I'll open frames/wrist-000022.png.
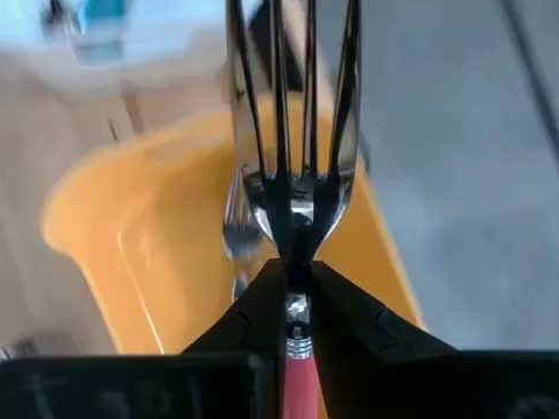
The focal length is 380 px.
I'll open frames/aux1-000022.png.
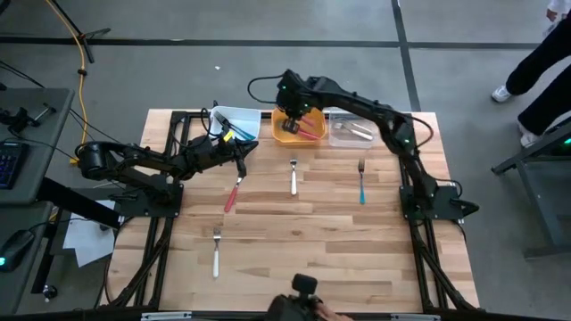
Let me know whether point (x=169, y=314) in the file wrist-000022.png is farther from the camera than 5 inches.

yes

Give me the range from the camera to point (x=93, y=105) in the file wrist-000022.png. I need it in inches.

about 9.1 inches

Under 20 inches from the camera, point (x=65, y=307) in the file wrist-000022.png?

yes

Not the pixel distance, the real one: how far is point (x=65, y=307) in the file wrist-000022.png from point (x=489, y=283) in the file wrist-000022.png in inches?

about 45.0 inches

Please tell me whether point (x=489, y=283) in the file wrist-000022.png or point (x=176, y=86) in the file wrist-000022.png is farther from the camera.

point (x=489, y=283) in the file wrist-000022.png

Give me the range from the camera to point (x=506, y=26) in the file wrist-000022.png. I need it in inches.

about 47.8 inches

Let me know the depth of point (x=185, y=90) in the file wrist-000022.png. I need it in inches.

about 9.7 inches

